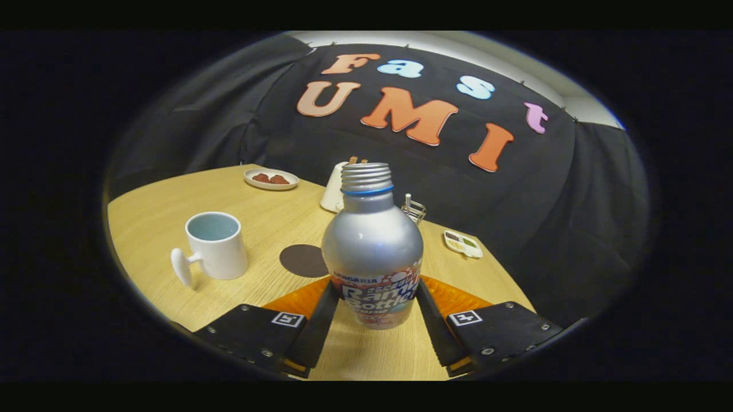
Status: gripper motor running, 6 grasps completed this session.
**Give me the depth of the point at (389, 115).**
0.732 meters

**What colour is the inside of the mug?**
Blue-green.

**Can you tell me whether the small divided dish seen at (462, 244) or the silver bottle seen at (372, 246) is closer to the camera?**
The silver bottle

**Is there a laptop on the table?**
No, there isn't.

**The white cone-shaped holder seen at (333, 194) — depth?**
0.544 meters

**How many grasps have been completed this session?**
The status says 6 grasps have been completed this session.

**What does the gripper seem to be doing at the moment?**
Grasping a bottle.

